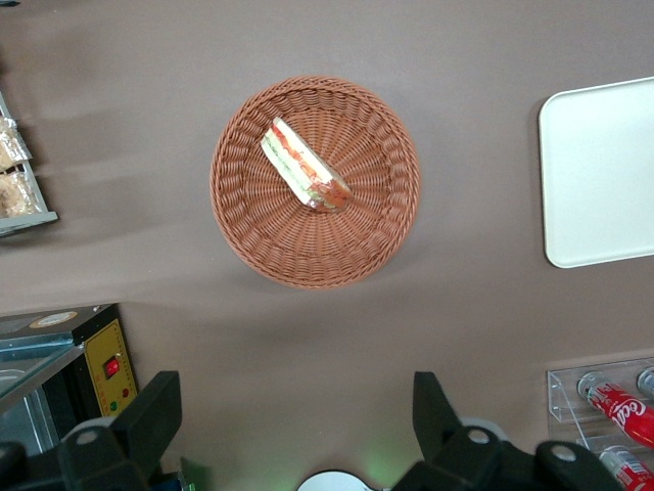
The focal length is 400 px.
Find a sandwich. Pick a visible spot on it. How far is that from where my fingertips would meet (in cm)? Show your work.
Where the fingertips would meet: at (300, 377), depth ≈ 16.3 cm
Sandwich: at (304, 167), depth ≈ 54.2 cm
Ahead = object depth - fingertip depth = 54.2 - 16.3 = 37.9 cm
Right of the fingertips ≈ -2.3 cm
Down from the fingertips ≈ -16.7 cm
Distance = √(ahead² + right² + down²) = √(37.9² + (-2.3)² + (-16.7)²) = 41.5 cm
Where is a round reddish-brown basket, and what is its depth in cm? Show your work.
Location: (246, 215)
Edge pixels: (315, 77), (315, 287)
Apparent size = 287 - 77 = 210 px
Actual size ≈ 29.0 cm
Distance from the camera = focal length · actual size / apparent size = 400 · 29.0 / 210 = 55.2 cm
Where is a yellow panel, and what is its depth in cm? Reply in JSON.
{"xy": [97, 358], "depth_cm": 57.5}
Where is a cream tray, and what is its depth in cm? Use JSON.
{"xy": [603, 174], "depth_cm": 59.8}
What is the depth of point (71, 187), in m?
0.608
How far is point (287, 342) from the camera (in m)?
0.660
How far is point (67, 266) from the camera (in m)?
0.634
